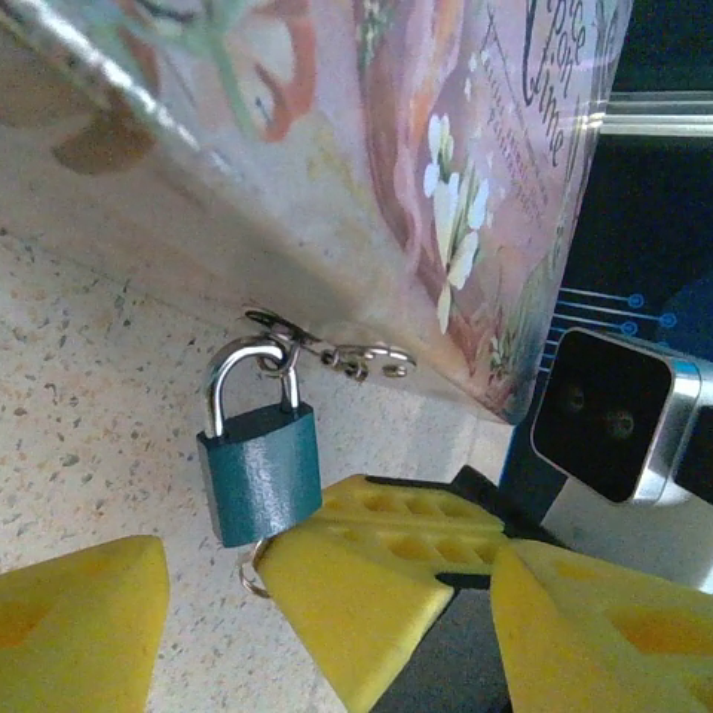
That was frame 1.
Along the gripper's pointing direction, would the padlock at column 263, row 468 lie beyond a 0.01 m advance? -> Yes
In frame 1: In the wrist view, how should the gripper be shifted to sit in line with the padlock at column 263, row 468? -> Left 0.013 m; up 0.001 m
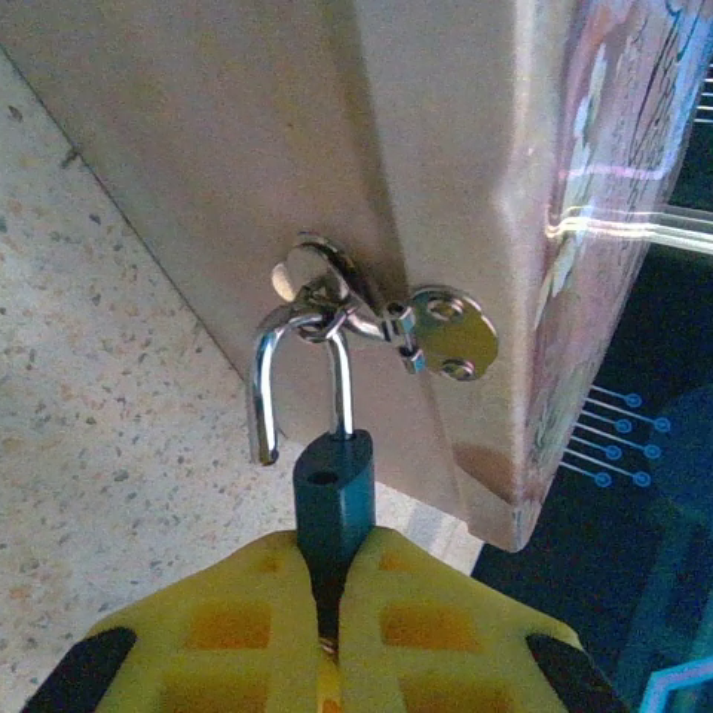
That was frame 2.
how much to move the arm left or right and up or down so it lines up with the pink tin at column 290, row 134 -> Left 0.005 m; up 0.065 m
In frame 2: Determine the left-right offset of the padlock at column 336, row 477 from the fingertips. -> Right 0.001 m
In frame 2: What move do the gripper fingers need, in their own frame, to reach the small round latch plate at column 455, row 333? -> Right 0.018 m; up 0.038 m; forward 0.008 m
